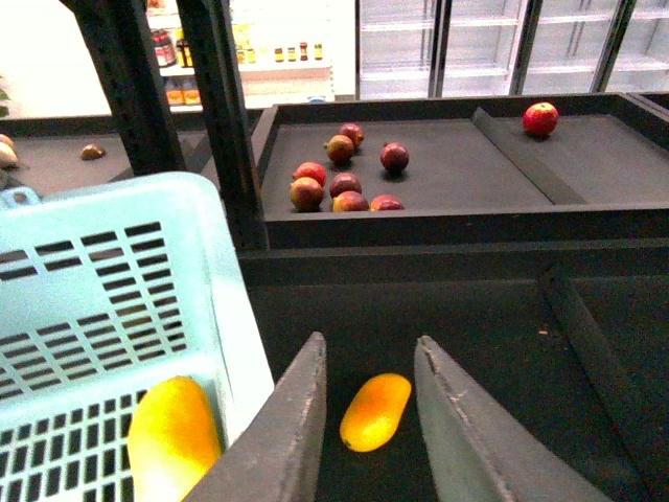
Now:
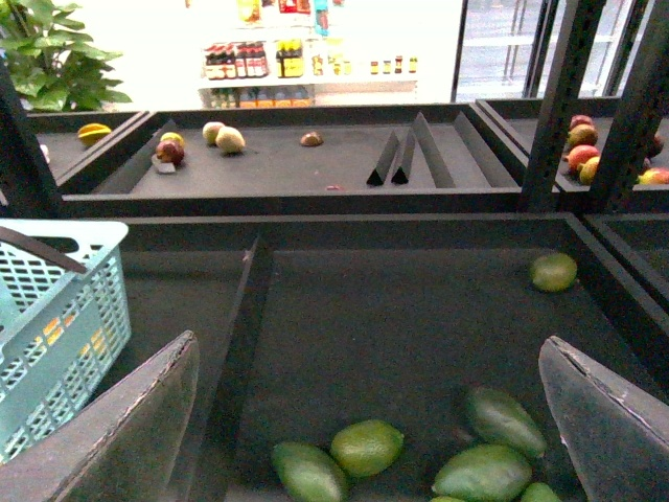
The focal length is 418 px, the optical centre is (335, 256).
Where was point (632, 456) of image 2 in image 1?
on the gripper
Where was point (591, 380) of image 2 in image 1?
on the gripper
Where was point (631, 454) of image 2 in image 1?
on the gripper
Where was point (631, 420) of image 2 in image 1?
on the gripper
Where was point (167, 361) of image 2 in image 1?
on the gripper
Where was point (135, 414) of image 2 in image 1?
on the gripper
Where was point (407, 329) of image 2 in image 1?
hidden
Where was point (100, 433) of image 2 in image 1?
on the gripper
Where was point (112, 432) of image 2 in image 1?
on the gripper
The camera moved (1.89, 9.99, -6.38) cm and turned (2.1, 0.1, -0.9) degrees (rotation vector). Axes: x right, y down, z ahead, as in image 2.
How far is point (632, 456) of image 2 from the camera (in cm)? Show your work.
Match in image 1: it moves with the camera, so can't triangulate
Depth ≈ 7.3 cm
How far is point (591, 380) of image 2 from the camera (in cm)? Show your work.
Match in image 1: it moves with the camera, so can't triangulate
Depth ≈ 8.2 cm
